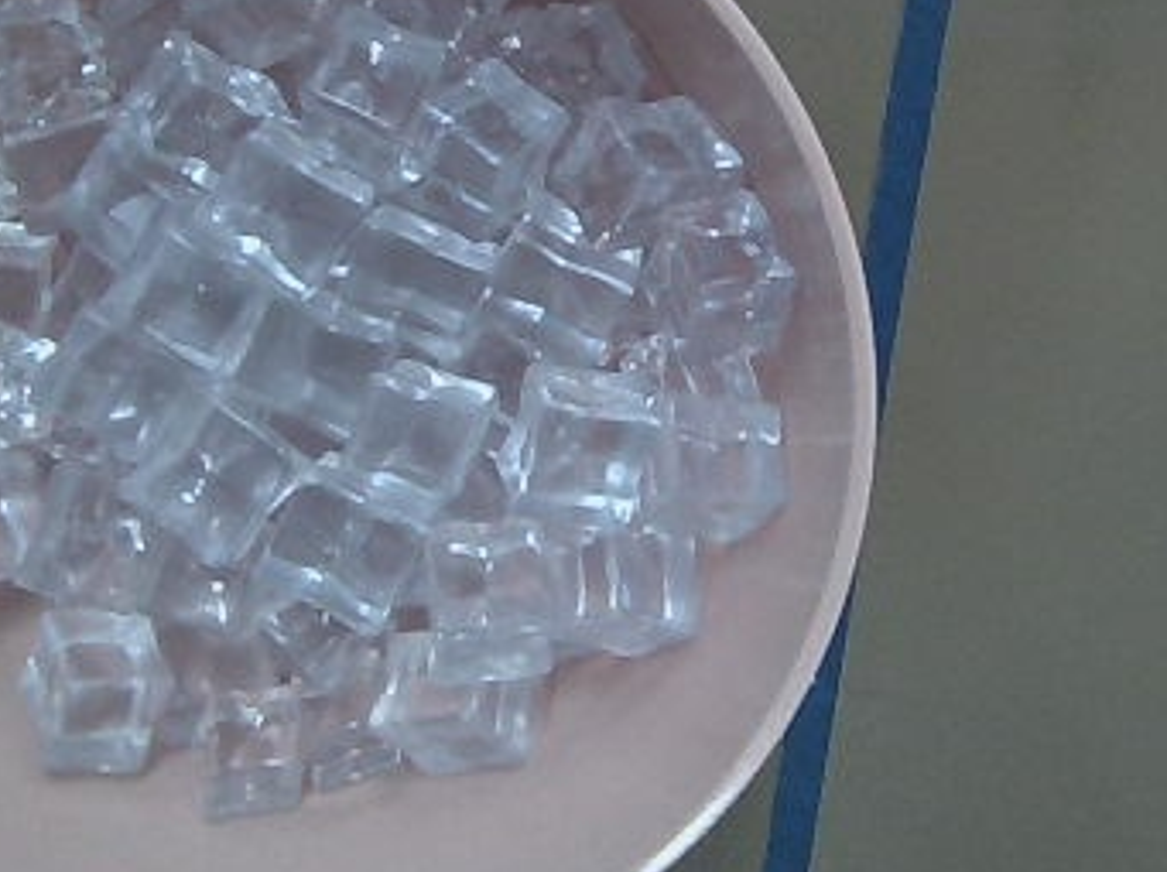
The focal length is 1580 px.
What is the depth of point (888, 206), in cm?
33.9
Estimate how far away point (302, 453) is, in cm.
28.9
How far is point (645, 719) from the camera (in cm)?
29.5
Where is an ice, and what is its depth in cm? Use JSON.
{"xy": [94, 675], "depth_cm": 30.0}
